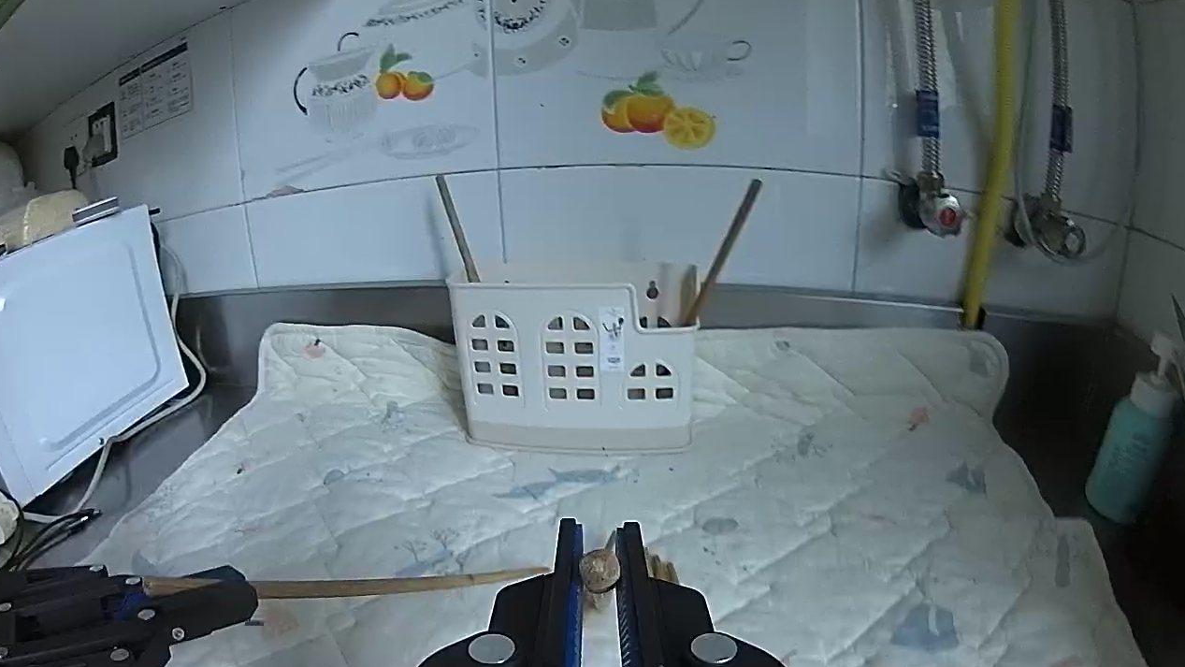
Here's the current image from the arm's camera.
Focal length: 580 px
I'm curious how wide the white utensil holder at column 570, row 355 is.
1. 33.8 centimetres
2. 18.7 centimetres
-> 2. 18.7 centimetres
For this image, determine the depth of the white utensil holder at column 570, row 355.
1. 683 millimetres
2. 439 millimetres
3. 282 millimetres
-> 2. 439 millimetres
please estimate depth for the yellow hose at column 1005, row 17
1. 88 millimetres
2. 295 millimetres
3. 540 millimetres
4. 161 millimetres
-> 2. 295 millimetres
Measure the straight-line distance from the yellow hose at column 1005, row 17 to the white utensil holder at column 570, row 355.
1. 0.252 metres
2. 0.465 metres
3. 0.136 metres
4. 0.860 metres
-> 2. 0.465 metres
